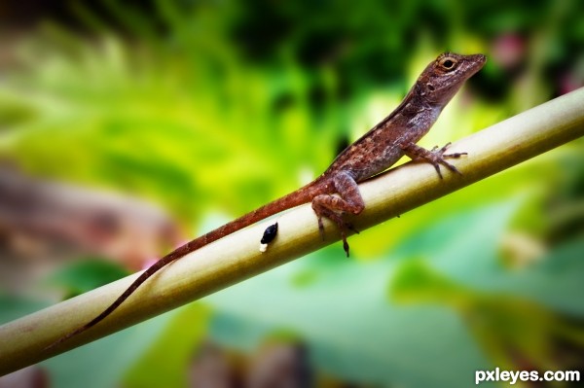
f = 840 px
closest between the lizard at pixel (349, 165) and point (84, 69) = the lizard at pixel (349, 165)
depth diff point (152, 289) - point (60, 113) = -0.136 m
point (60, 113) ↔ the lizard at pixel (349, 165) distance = 0.143 m
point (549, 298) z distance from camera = 0.294 m
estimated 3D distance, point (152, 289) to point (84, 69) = 0.171 m
